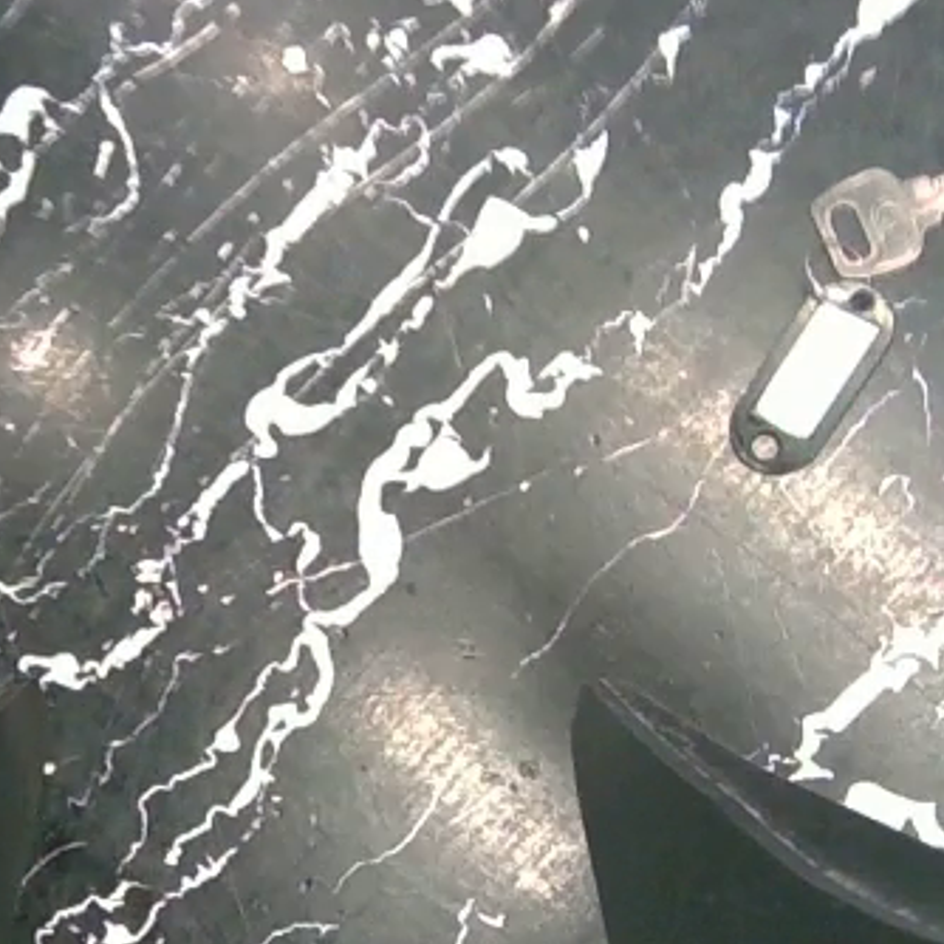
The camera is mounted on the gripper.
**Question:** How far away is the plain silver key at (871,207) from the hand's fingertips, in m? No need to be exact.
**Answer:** 0.20

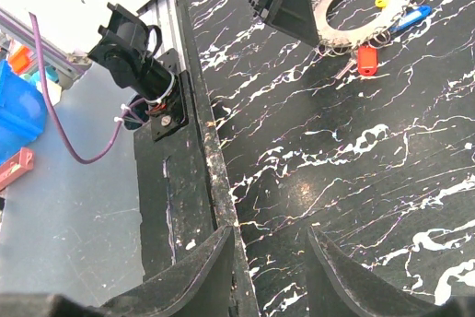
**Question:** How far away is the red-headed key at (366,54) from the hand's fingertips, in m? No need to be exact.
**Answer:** 0.36

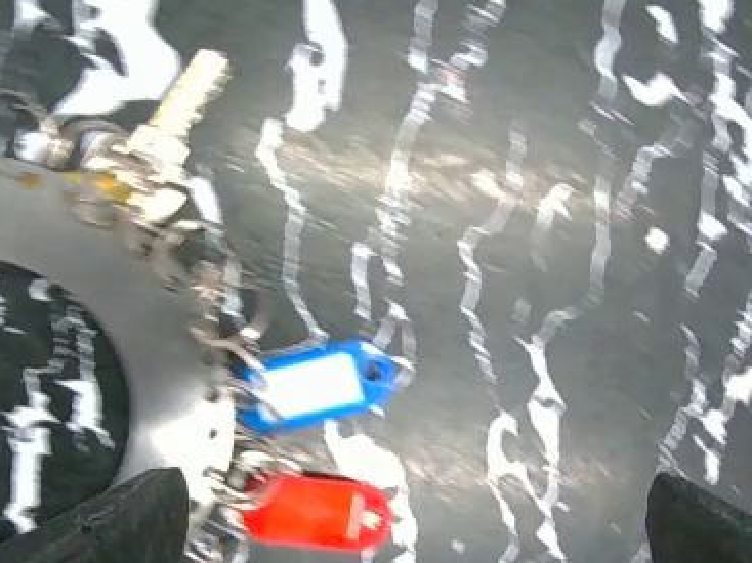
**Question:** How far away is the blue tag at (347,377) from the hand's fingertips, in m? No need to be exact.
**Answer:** 0.10

